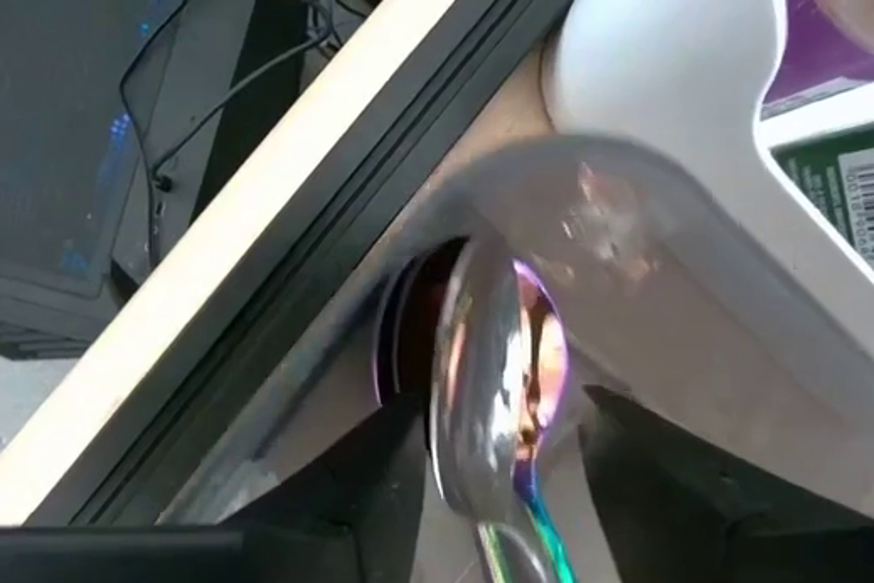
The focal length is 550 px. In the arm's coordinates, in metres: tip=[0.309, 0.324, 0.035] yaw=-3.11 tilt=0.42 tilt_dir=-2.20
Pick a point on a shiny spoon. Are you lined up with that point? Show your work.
Shiny spoon: pixel (484, 396)
Going straight down, the gripper lands at: (491, 401)
Gap right in the image ~ -0.001 m
Gap up in the image ~ 0.001 m
Image right, in the arm's axes = (cos(yaw), sin(yaw)) = (cos(-3.11), sin(-3.11)) = (-1.000, -0.032)
Image up, in the arm's axes = (-sin(yaw), cos(yaw)) = (0.032, -1.000)
Move = gap right * image right + gap up * image up = -0.001 * (-1.000, -0.032) + 0.001 * (0.032, -1.000) = (0.001, -0.001) m
Target = tip + move = (0.309, 0.324) + (0.001, -0.001) = (0.310, 0.323) m
Distance to move = sqrt(0.001**2 + (-0.001)**2) = 0.001 m
Lined up (within 0.02 m)? 0.001 < 0.02, so yes
